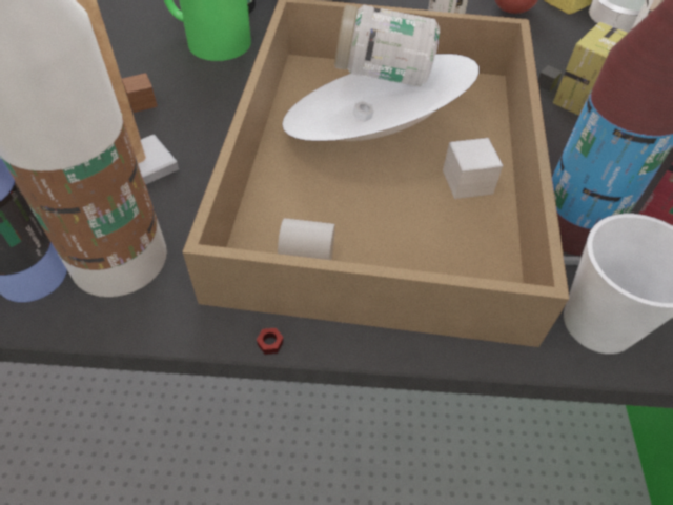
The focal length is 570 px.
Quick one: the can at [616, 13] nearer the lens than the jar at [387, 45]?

no

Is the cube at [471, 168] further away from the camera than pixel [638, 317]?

yes

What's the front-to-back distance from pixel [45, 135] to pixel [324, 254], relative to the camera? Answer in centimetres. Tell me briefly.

Pixel [324, 254] sits 13.4 cm further back.

